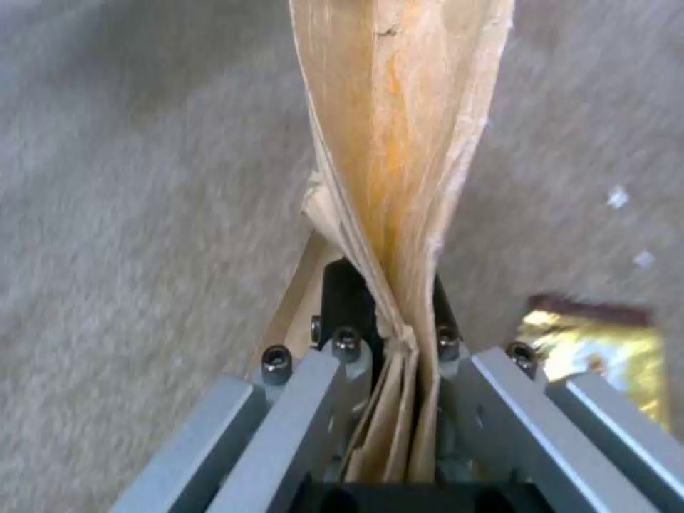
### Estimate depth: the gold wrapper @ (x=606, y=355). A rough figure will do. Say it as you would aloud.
Fourteen centimetres.

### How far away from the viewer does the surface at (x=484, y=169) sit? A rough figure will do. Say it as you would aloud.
Twenty-two centimetres.

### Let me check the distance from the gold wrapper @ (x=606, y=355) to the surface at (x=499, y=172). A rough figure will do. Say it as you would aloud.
Ten centimetres.

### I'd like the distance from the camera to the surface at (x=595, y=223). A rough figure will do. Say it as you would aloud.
Nineteen centimetres.

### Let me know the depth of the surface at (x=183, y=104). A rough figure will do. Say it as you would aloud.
Twenty-nine centimetres.

